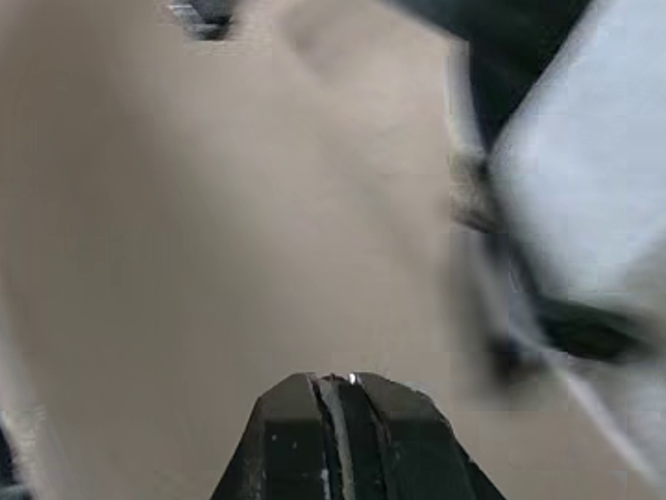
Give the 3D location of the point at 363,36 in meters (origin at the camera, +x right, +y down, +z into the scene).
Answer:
(0.006, -0.049, 0.174)

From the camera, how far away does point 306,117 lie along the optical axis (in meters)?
0.175

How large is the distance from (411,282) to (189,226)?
6.5 cm

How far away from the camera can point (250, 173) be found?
0.178 metres

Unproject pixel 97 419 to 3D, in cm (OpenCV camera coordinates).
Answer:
(-6.2, 4.4, 17.9)

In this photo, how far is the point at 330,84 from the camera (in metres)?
0.174

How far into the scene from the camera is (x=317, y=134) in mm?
172

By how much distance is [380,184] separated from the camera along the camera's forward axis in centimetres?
15.9

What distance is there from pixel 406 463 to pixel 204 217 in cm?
12.4

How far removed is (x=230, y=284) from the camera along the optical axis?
0.171 meters

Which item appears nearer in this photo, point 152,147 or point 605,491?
point 605,491

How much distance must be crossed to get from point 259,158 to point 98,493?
3.65 inches

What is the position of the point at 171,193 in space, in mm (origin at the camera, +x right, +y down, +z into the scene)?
(-43, -15, 189)

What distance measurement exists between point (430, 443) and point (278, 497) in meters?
0.017

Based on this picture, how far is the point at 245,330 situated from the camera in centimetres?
16.5

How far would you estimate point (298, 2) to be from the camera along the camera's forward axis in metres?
0.186

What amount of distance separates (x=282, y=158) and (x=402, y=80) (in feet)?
0.108

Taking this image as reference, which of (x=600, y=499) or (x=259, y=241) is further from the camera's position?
(x=259, y=241)

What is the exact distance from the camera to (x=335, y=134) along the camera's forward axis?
16.9cm
